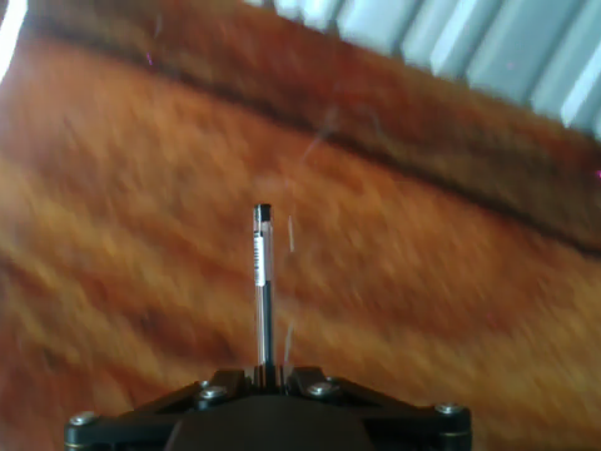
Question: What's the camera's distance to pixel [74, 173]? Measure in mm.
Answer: 346 mm

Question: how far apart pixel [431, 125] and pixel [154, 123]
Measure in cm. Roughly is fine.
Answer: 16 cm

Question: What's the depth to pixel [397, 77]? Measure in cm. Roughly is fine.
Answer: 32 cm

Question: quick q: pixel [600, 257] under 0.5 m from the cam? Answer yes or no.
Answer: Yes

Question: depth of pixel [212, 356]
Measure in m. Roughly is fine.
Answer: 0.36 m

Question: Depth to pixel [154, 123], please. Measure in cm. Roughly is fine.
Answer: 34 cm

